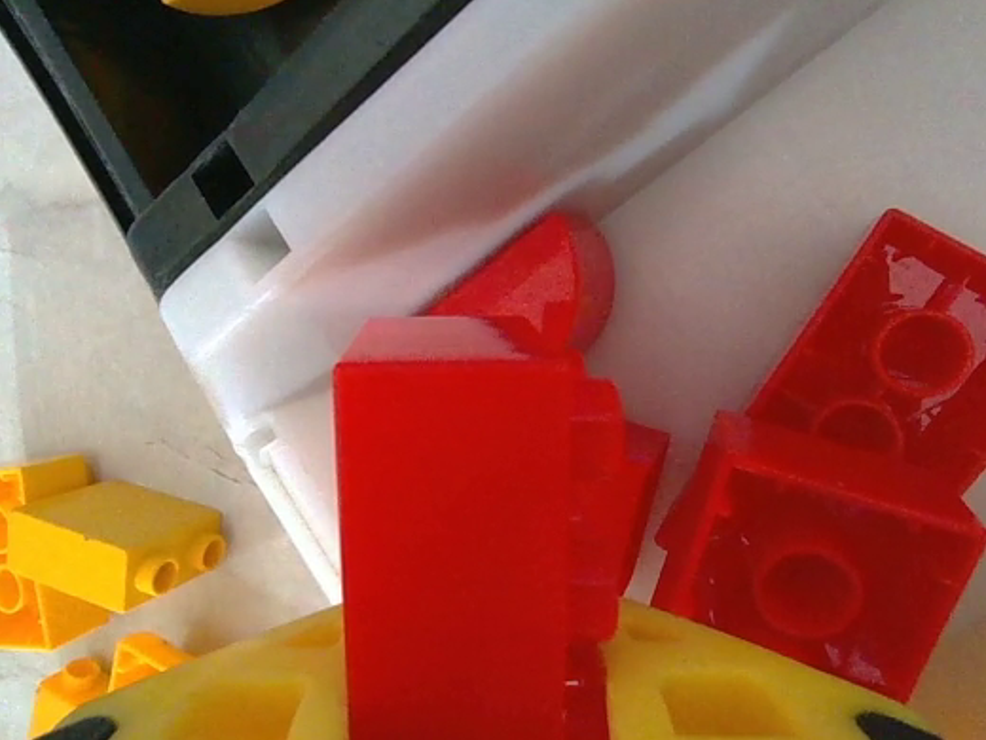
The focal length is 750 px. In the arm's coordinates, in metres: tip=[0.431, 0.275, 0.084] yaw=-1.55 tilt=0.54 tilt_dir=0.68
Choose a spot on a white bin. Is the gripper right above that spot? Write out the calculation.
White bin: at (858, 88)
Spot straight below the gripper: (586, 512)
Gap right in the image ≈ 0.049 m
Gap up in the image ≈ 0.080 m
Image right, in the arm's axes = (cos(yaw), sin(yaw)) = (cos(-1.55), sin(-1.55)) = (0.021, -1.000)
Image up, in the arm's axes = (-sin(yaw), cos(yaw)) = (1.000, 0.021)
Move = gap right × image right + gap up × image up = 0.049 × (0.021, -1.000) + 0.080 × (1.000, 0.021) = (0.081, -0.047) m
Target = tip + move = (0.431, 0.275) + (0.081, -0.047) = (0.512, 0.228) m
Distance to move = √(0.081² + (-0.047)²) = 0.094 m
Lined up (within 0.02 m)? 0.094 ≥ 0.02, so no
